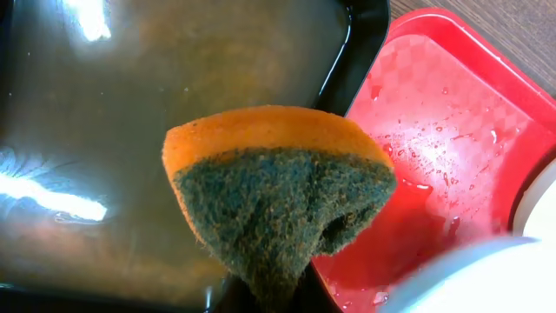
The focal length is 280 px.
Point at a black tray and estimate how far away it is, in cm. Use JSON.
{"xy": [197, 57], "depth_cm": 16.7}
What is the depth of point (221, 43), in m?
0.168
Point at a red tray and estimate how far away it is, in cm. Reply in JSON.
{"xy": [456, 113], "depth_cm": 23.1}
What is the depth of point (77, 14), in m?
0.146
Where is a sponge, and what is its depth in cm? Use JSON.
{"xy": [281, 175], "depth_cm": 6.2}
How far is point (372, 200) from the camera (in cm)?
7.4
